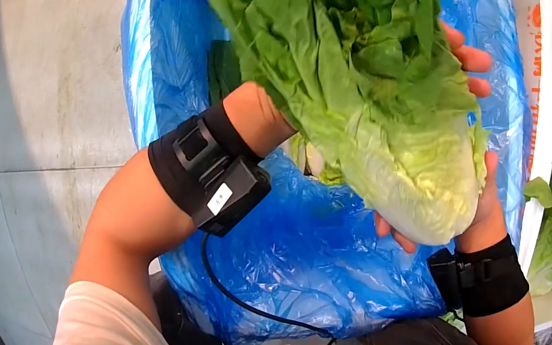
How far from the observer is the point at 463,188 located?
0.202 metres

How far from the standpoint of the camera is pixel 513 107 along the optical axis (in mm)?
271

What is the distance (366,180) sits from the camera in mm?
203

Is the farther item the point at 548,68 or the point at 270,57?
the point at 548,68

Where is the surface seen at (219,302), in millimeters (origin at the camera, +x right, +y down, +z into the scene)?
(-73, 153, 346)

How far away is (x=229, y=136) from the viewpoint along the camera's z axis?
0.249 meters

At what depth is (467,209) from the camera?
0.697 feet

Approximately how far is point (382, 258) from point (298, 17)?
0.297 meters

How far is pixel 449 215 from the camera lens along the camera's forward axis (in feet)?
0.663

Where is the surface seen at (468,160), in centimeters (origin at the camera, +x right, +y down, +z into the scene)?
(13.8, -0.7, 19.5)

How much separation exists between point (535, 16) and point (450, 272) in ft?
1.168

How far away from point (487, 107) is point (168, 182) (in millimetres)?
333

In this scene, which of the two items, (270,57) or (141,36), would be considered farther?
(141,36)

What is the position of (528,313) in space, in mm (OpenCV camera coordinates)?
(289, 181, 255)

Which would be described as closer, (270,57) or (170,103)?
(270,57)

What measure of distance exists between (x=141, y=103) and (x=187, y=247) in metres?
0.160

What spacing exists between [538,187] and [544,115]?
0.317ft

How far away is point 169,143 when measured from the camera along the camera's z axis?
26.1 cm

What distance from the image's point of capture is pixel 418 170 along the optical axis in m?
0.182

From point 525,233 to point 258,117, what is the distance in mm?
380

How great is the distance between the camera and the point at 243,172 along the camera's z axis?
0.232 meters
